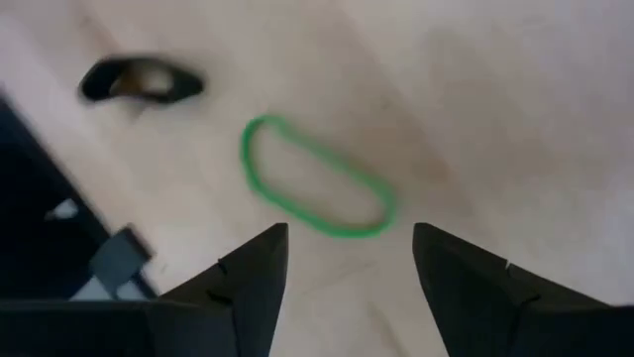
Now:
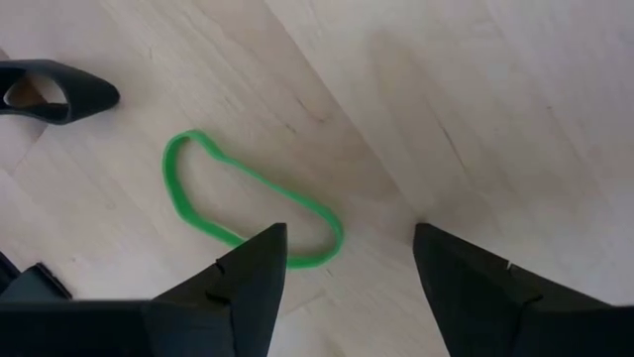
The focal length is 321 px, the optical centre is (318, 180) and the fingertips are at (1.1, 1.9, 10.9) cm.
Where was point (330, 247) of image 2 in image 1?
[380, 220]
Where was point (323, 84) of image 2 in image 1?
[384, 74]
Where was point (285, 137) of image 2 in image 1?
[349, 121]
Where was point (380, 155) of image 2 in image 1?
[433, 138]
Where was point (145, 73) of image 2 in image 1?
[230, 64]
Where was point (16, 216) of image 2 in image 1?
[114, 185]
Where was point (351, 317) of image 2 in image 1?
[396, 286]
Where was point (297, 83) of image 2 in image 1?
[362, 73]
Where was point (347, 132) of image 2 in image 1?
[404, 117]
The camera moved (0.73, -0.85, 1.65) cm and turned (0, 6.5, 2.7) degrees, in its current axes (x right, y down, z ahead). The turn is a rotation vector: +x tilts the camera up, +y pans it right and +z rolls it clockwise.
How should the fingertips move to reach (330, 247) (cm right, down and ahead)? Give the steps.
Match in image 1: (380, 220)
Lens distortion: small
Corrected for the turn = (380, 220) rotated by (0, -6.5, -2.7) degrees = (345, 217)
Disparity in y = 217 - 247 = -30 px
Pixels from centre = 217 - 180 = 37 px
Depth = (focal length * move down - pixels from centre * move ahead) / disparity = (321 * (-0.85) - 37 * 1.65) / (-30) = (-272.85 - 61.05) / (-30) = -333.9 / (-30) = 11.1 cm
Right of the camera = (x - centre x) * depth / focal length = (330 - 318) * 11.1 / 321 = 0.4 cm
Down from the camera = (y - centre y) * depth / focal length = (247 - 180) * 11.1 / 321 = 2.3 cm
From the fingertips = (right, down, depth) - fingertips = (0.4, 2.3, 11.1) - (1.1, 1.9, 10.9) = (-0.7, 0.4, 0.2) cm
Would the fingertips close on that exact spot? yes
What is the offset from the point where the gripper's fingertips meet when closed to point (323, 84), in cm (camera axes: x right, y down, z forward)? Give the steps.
Match in image 1: (384, 74)
Lens distortion: small
Corrected for the turn = (384, 74) rotated by (0, -6.5, -2.7) degrees = (342, 74)
Disparity in x = 342 - 323 = 19 px
Pixels from centre = 342 - 318 = 24 px
Depth = (focal length * move right - pixels from centre * move ahead) / disparity = (321 * 0.73 - 24 * 1.65) / 19 = (234.33 - 39.6) / 19 = 194.73 / 19 = 10.2 cm
Right of the camera = (x - centre x) * depth / focal length = (323 - 318) * 10.2 / 321 = 0.2 cm
Down from the camera = (y - centre y) * depth / focal length = (84 - 180) * 10.2 / 321 = -3.1 cm
From the fingertips = (right, down, depth) - fingertips = (0.2, -3.1, 10.2) - (1.1, 1.9, 10.9) = (-0.9, -5.0, -0.7) cm
Would the fingertips close on that exact spot? no
